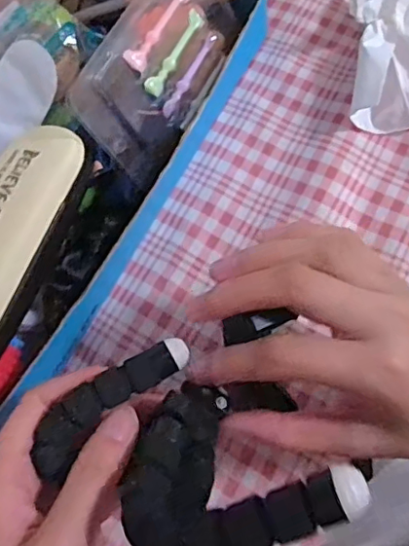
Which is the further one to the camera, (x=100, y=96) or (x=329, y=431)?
(x=100, y=96)

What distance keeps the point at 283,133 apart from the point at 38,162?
16.8 cm

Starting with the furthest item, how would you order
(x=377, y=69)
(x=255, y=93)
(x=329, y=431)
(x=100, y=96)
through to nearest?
(x=255, y=93) > (x=377, y=69) > (x=100, y=96) > (x=329, y=431)

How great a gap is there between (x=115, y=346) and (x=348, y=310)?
0.17 m

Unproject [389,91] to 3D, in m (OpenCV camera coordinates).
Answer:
(0.121, -0.120, 0.350)

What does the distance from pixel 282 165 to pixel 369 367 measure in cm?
18.2

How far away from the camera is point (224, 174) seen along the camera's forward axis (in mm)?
371

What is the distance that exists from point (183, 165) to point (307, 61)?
0.12 m

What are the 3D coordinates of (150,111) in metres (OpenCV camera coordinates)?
(-0.032, -0.096, 0.323)

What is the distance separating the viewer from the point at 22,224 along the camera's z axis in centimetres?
29.3

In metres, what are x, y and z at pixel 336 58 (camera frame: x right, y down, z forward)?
(0.096, -0.156, 0.388)

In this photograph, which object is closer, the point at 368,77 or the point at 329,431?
the point at 329,431

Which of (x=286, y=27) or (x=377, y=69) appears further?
(x=286, y=27)

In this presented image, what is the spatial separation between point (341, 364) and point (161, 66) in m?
0.20

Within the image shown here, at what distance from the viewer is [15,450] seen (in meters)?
0.24

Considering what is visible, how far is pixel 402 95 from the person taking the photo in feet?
1.13

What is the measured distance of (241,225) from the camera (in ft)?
1.19

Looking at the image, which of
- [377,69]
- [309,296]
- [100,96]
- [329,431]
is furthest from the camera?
[377,69]

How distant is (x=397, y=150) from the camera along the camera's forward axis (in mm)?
360

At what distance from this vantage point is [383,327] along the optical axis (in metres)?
0.23

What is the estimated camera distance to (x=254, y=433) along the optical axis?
257 mm

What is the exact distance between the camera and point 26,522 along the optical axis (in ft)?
0.76

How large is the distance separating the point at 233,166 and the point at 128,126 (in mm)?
87
